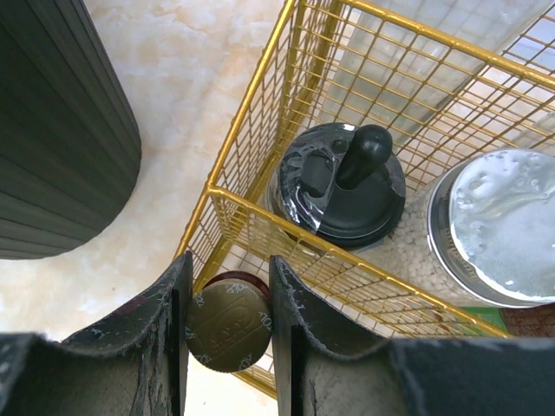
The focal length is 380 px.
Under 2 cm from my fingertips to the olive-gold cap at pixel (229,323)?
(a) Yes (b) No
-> b
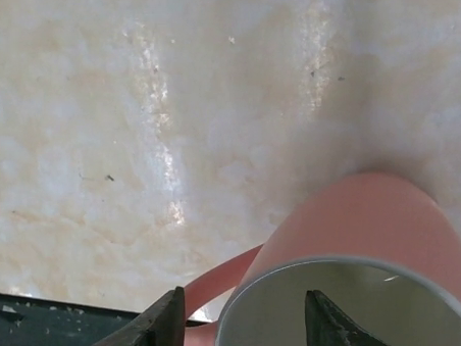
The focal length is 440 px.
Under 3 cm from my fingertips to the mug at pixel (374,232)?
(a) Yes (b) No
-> b
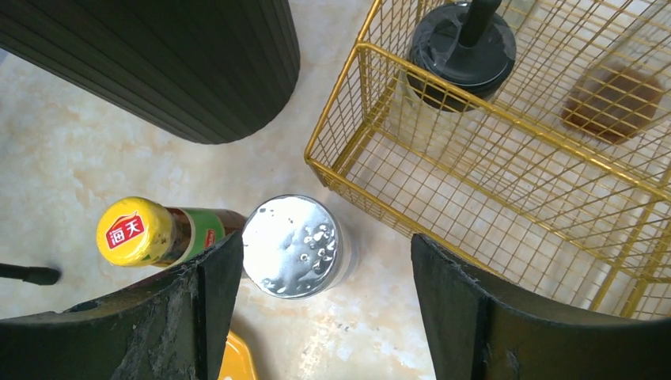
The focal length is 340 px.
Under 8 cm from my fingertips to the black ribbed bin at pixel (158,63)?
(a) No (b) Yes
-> a
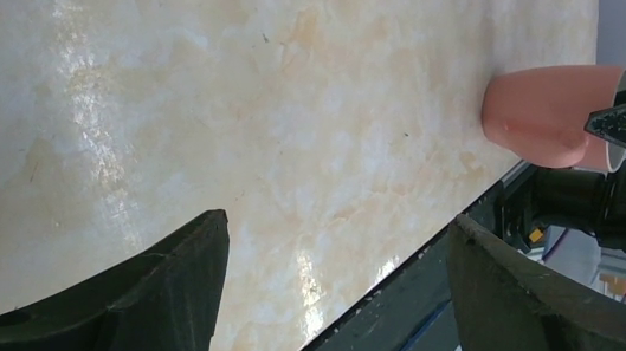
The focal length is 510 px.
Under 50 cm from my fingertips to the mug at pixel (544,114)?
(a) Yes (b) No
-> a
